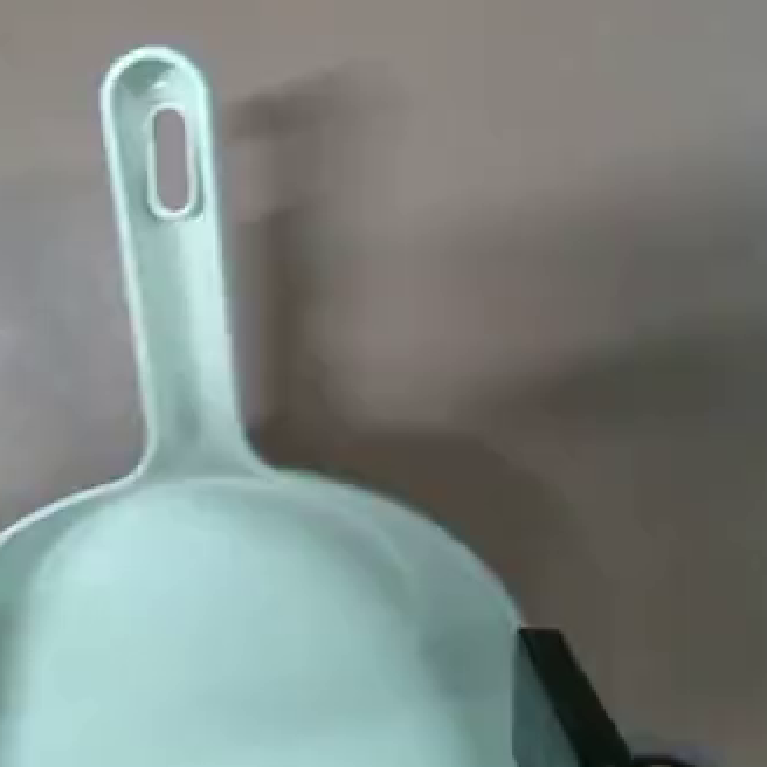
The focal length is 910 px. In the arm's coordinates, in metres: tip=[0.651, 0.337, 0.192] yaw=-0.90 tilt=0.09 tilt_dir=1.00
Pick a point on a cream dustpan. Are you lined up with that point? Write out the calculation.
Cream dustpan: pixel (246, 660)
Spot straight below the gripper: (289, 511)
Offset right in the picture ≈ -0.012 m
Offset up in the picture ≈ -0.044 m
Picture right, in the arm's axes = (cos(yaw), sin(yaw)) = (cos(-0.90), sin(-0.90)) = (0.622, -0.783)
Picture up, in the arm's axes = (-sin(yaw), cos(yaw)) = (0.783, 0.622)
Move = offset right × picture right + offset up × picture up = -0.012 × (0.622, -0.783) + (-0.044) × (0.783, 0.622) = (-0.042, -0.018) m
Target = tip + move = (0.651, 0.337) + (-0.042, -0.018) = (0.609, 0.319) m
Distance to move = √((-0.042)² + (-0.018)²) = 0.046 m
Lined up (within 0.02 m)? 0.046 ≥ 0.02, so no
